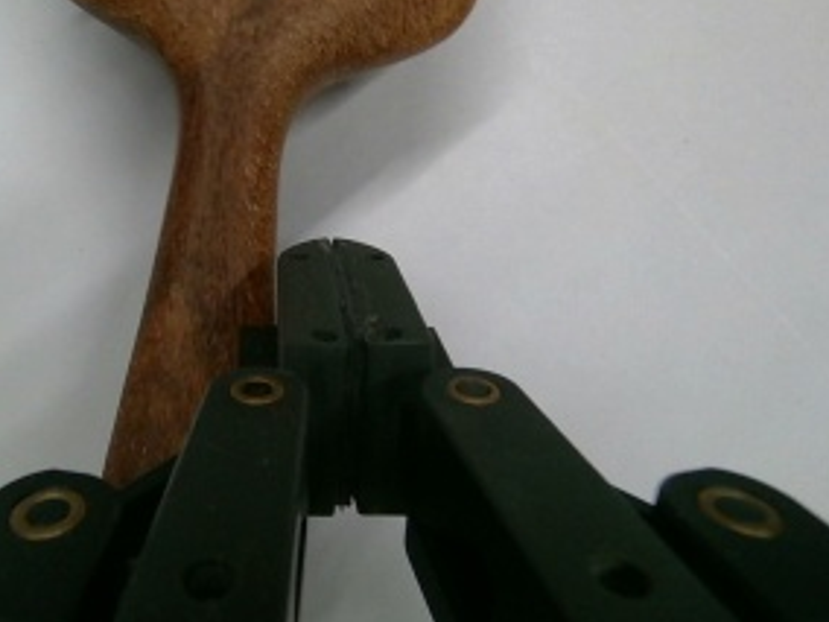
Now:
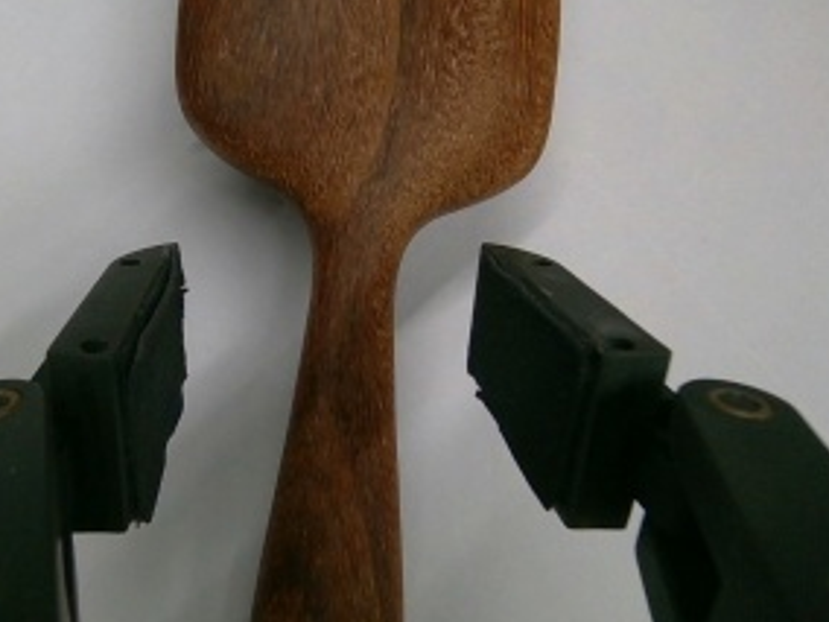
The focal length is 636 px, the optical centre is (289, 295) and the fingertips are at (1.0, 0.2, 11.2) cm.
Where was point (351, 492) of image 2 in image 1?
[203, 401]
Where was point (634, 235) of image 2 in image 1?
[604, 132]
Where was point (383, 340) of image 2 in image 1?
[257, 217]
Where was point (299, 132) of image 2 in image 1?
out of view
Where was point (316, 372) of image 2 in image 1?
[171, 254]
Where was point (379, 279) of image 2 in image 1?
[252, 140]
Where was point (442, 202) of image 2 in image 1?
[338, 51]
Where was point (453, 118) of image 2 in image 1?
out of view
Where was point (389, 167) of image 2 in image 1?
[267, 1]
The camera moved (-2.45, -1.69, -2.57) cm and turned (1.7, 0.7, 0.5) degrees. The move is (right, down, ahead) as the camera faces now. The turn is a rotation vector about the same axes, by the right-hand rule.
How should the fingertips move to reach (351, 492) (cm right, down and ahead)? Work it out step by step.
In image 1: (203, 401)
Lens distortion: small
Corrected for the turn = (203, 401) rotated by (-1.7, -0.7, -0.5) degrees = (196, 421)
Disparity in x = 196 − 351 = -155 px
Pixels from centre = 196 − 289 = -93 px
Depth = (focal length × move right − pixels from centre × move ahead) / disparity = (636 × (-2.45) − (-93) × (-2.57)) / (-155) = (-1558.2 − 239.01) / (-155) = -1797.21 / (-155) = 11.6 cm
Right of the camera = (x − centre x) × depth / focal length = (351 − 289) × 11.6 / 636 = 1.1 cm
Down from the camera = (y − centre y) × depth / focal length = (492 − 295) × 11.6 / 636 = 3.6 cm
Offset = (right, down, depth) − fingertips = (1.1, 3.6, 11.6) − (1.0, 0.2, 11.2) = (0.1, 3.4, 0.4) cm
Would the fingertips close on that exact spot? no
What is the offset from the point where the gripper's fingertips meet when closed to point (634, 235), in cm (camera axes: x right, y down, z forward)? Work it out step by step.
In image 1: (604, 132)
Lens distortion: small
Corrected for the turn = (604, 132) rotated by (-1.7, -0.7, -0.5) degrees = (591, 150)
Disparity in y = 150 − 235 = -85 px
Pixels from centre = 150 − 295 = -145 px
Depth = (focal length × move down − pixels from centre × move ahead) / disparity = (636 × (-1.69) − (-145) × (-2.57)) / (-85) = (-1074.84 − 372.65) / (-85) = -1447.49 / (-85) = 17.0 cm
Right of the camera = (x − centre x) × depth / focal length = (634 − 289) × 17.0 / 636 = 9.2 cm
Down from the camera = (y − centre y) × depth / focal length = (235 − 295) × 17.0 / 636 = -1.6 cm
Offset = (right, down, depth) − fingertips = (9.2, -1.6, 17.0) − (1.0, 0.2, 11.2) = (8.2, -1.8, 5.8) cm
Would the fingertips close on that exact spot? no
